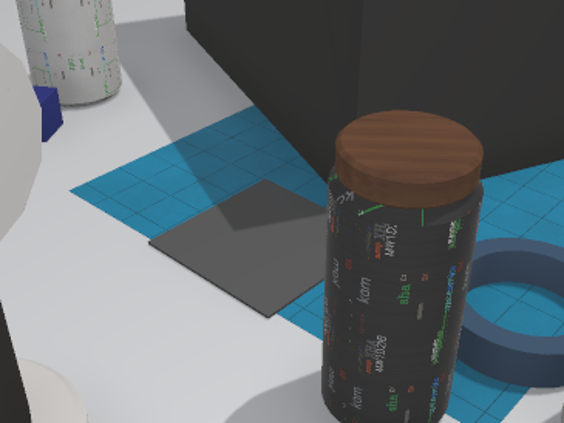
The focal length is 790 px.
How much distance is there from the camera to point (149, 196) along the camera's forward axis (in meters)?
0.562

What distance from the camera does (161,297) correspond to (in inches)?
18.48

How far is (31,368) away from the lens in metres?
0.372

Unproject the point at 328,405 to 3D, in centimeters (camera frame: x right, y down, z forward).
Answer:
(2.3, 9.6, 38.4)

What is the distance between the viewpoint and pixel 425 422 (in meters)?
0.369

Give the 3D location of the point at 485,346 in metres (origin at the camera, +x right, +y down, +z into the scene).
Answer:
(0.106, 0.070, 0.403)

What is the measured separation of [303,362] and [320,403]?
0.102 ft

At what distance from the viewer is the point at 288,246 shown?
0.508m

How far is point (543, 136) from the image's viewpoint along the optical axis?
0.584 m

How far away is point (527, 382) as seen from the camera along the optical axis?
40.3 cm

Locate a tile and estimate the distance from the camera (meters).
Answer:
(254, 246), 0.508 meters

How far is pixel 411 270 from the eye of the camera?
314mm
